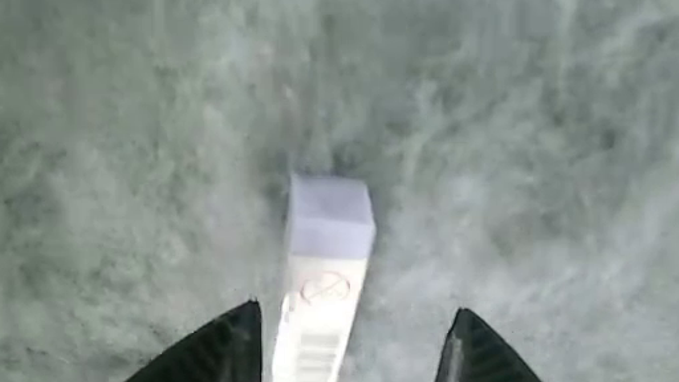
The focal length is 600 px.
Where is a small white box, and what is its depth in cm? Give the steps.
Pixel: (320, 307)
Edges: (284, 295), (357, 303)
Span in pixels = √((357 − 284)² + (303 − 295)²) = 73 px
True span ≈ 1.4 cm
Distance = focal length × true span / span in pixels = 600 × 1.4 / 73 = 11.5 cm
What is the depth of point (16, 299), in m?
0.14
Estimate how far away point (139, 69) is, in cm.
10.8
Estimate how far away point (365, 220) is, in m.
0.11
